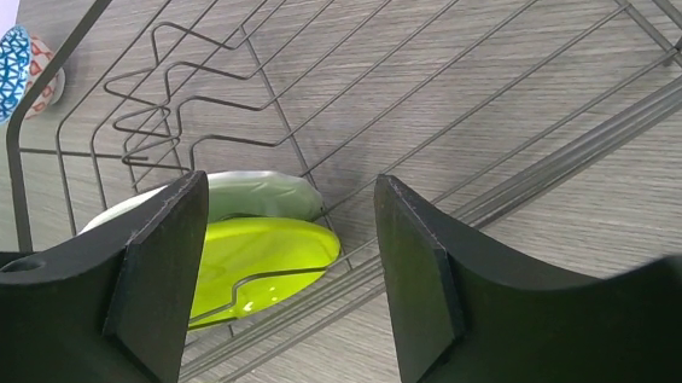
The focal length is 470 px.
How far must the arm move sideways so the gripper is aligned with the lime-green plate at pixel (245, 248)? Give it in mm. It's 24 mm to the left.
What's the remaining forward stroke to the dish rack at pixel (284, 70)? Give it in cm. Roughly 19 cm.
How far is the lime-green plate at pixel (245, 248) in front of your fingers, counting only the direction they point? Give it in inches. Around 1 in forward.
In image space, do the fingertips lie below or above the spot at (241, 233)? The fingertips appear above the spot at (241, 233) in the 2D image.
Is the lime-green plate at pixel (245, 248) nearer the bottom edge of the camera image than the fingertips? Yes.
